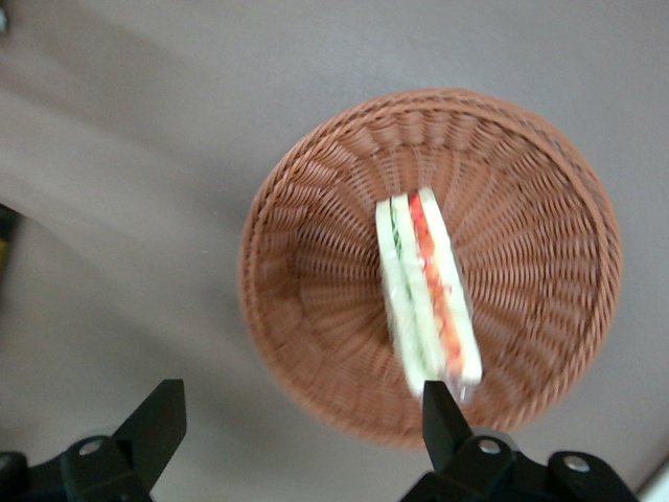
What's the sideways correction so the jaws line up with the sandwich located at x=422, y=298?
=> 7.1cm to the right
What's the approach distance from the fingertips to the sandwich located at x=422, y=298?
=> 11.4cm
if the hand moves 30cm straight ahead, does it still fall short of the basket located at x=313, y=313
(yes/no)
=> no
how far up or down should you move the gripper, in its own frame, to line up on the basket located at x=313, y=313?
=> 3.4cm down
